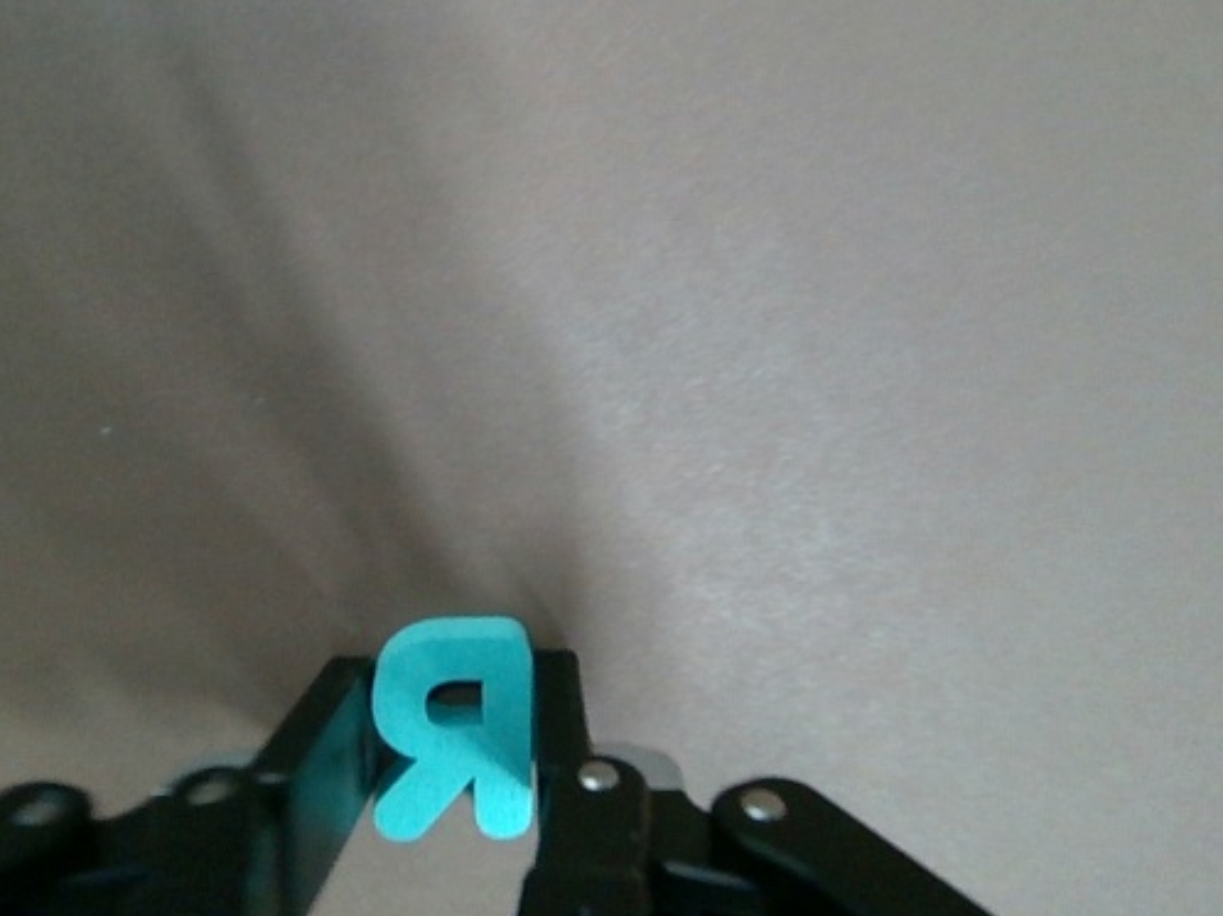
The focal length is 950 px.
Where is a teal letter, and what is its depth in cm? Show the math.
Pixel: (453, 750)
Opposite edges: (451, 620), (451, 799)
Size in the image = 799 - 620 = 179 px
Physical size: about 2.7 cm
Depth = focal length * physical size / size in the image = 950 * 2.7 / 179 = 14.3 cm
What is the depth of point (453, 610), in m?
0.154
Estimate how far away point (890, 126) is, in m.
0.152
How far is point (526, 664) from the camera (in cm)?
14.3
